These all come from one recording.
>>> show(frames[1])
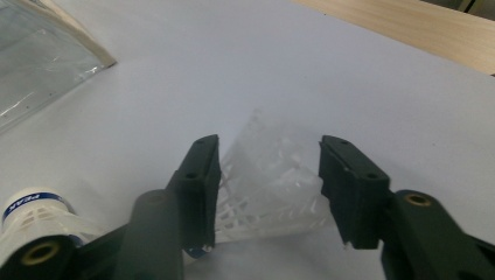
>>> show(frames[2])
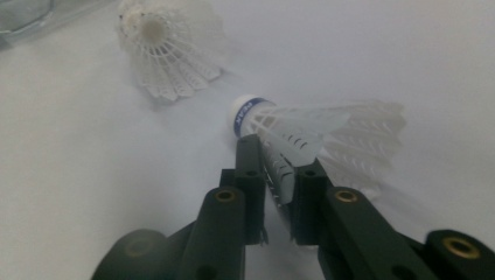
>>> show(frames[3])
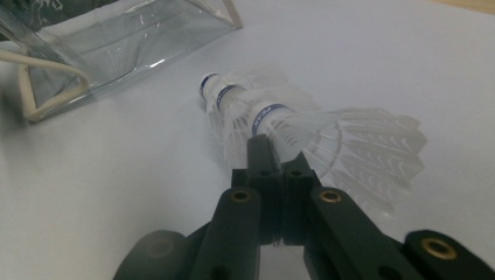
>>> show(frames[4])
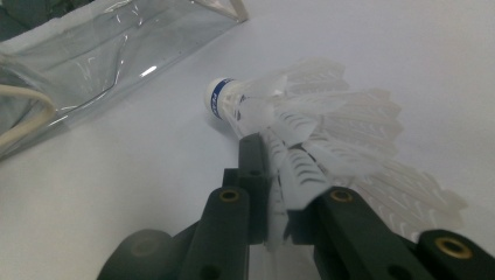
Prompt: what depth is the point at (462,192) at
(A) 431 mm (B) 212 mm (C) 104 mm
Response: (C)

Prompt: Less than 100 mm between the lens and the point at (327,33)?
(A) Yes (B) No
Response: (B)

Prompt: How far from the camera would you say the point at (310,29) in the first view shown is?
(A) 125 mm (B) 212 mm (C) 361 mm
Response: (B)

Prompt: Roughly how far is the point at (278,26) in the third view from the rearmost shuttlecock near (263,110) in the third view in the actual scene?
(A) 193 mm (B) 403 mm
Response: (A)

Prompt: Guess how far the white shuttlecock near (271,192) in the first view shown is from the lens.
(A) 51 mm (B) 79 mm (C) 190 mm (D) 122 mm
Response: (D)

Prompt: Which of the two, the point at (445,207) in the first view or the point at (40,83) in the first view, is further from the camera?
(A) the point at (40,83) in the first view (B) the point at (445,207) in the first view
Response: (A)

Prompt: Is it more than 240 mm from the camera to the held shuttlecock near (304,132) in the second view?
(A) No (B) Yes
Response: (A)

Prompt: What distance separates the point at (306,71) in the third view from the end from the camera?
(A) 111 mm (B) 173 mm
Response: (B)

